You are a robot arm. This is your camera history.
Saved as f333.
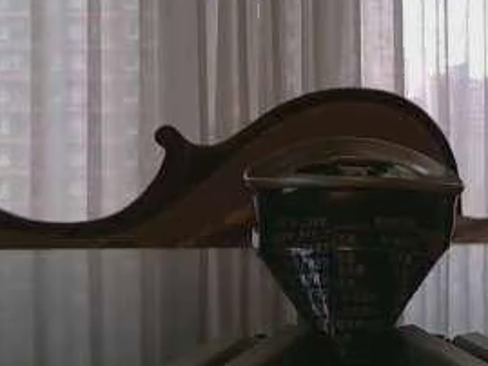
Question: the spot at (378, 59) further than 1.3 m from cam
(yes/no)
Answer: Yes

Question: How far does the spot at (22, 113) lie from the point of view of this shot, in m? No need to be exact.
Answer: 2.5 m

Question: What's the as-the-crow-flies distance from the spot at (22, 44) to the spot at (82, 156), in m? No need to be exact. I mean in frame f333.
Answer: 0.4 m

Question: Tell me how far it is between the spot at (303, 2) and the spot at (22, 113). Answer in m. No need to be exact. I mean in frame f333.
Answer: 1.1 m

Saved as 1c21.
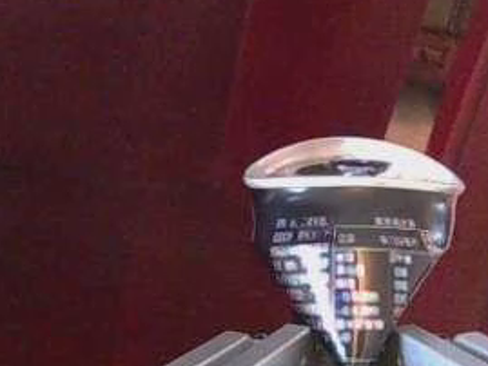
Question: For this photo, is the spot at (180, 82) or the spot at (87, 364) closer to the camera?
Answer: The spot at (87, 364)

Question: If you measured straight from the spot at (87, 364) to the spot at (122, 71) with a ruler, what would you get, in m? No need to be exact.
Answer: 0.3 m

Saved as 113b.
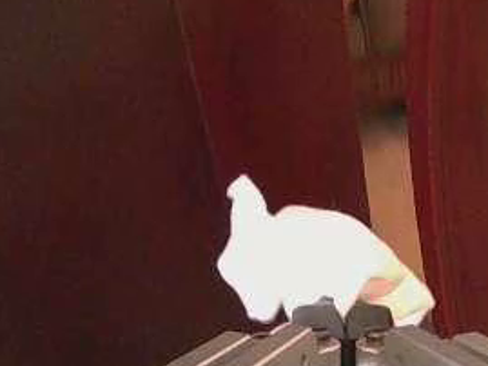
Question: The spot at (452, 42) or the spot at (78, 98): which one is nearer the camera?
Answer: The spot at (452, 42)

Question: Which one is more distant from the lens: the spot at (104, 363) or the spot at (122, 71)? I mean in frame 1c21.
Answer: The spot at (122, 71)

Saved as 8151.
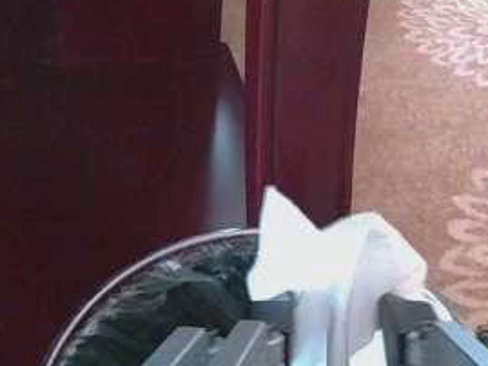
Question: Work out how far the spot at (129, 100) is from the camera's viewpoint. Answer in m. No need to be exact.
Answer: 0.8 m

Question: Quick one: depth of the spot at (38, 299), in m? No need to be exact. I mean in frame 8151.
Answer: 0.6 m

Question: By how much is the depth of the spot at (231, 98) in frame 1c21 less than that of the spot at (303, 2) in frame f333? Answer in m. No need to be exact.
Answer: 1.7 m

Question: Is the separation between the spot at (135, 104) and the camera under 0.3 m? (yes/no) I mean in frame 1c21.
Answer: No

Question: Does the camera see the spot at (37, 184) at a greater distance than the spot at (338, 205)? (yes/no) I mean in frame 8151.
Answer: Yes

